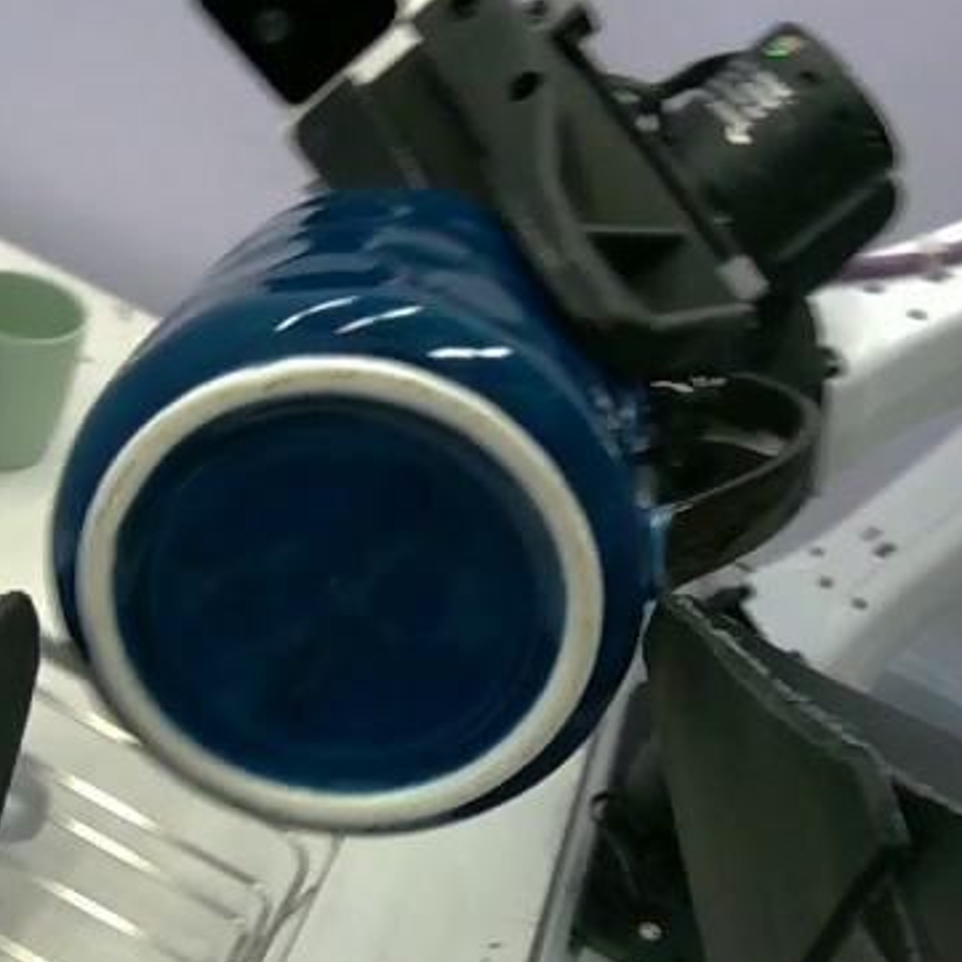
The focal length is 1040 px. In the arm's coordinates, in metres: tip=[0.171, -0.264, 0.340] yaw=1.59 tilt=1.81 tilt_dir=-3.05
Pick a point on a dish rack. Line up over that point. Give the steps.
Dish rack: at (139, 915)
Going straight down, the gripper lands at: (332, 667)
Offset right in the image ≈ -0.005 m
Offset up in the image ≈ 0.164 m (measured in the arm's xy plane; from this camera angle, the point appears below the landing spot)
Image right, in the arm's axes = (cos(yaw), sin(yaw)) = (cos(1.59), sin(1.59)) = (-0.019, 1.000)
Image up, in the arm's axes = (-sin(yaw), cos(yaw)) = (-1.000, -0.019)
Move = offset right × image right + offset up × image up = -0.005 × (-0.019, 1.000) + 0.164 × (-1.000, -0.019) = (-0.164, -0.008) m
New position = tip + move = (0.171, -0.264) + (-0.164, -0.008) = (0.007, -0.272) m
Distance to move = √((-0.164)² + (-0.008)²) = 0.164 m
Lined up already (within 0.02 m)? 0.164 ≥ 0.02, so no
